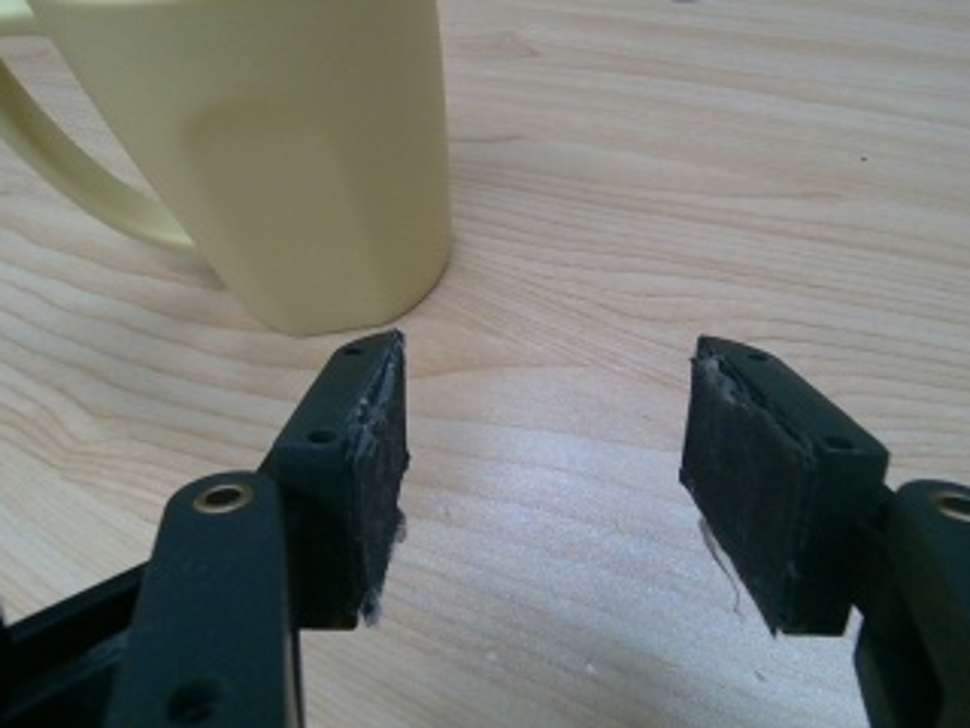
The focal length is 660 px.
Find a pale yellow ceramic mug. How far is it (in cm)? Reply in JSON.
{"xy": [268, 98], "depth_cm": 13.0}
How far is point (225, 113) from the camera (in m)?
0.13
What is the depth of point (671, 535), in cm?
14.9
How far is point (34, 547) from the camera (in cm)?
16.4
